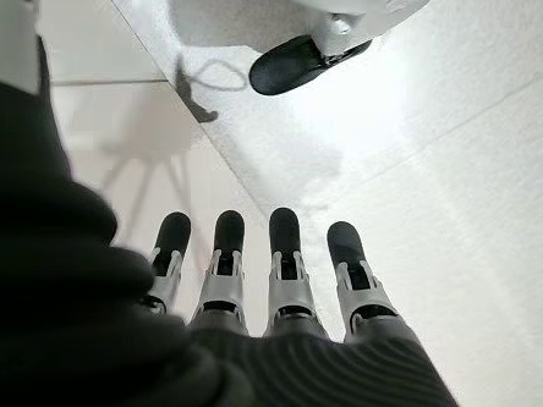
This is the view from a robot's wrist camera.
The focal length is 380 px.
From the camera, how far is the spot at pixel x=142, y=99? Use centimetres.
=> 35.1 centimeters
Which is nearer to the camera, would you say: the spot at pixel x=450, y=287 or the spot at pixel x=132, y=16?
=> the spot at pixel x=132, y=16
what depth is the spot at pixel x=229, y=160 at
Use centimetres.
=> 56.8 centimeters
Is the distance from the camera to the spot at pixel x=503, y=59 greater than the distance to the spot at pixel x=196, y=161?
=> yep
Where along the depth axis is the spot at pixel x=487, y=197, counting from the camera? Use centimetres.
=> 60.7 centimeters
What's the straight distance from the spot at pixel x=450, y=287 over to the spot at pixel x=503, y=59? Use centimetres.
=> 34.7 centimeters
